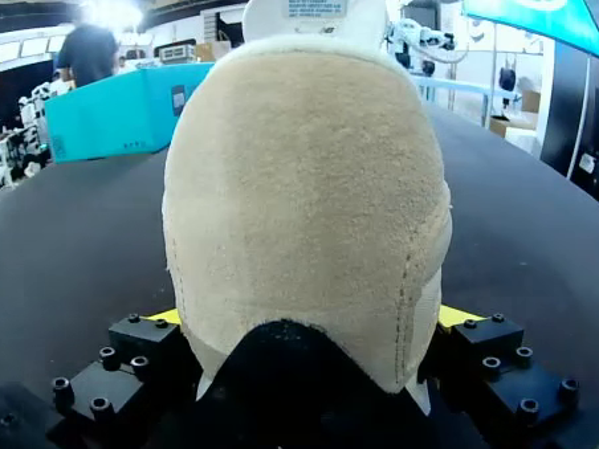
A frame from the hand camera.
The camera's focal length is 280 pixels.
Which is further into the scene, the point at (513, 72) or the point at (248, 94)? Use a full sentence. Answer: Comparing how far the point at (513, 72) and the point at (248, 94) are from the camera, the farther is the point at (513, 72).
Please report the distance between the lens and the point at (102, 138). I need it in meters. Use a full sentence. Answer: The scene depth at the point at (102, 138) is 0.4 m.
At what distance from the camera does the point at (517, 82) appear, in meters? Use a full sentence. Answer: From where the picture was taken, the point at (517, 82) is about 2.3 m away.
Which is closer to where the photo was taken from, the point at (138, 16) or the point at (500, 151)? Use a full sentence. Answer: For the point at (138, 16) versus the point at (500, 151), closer to the camera is the point at (500, 151).
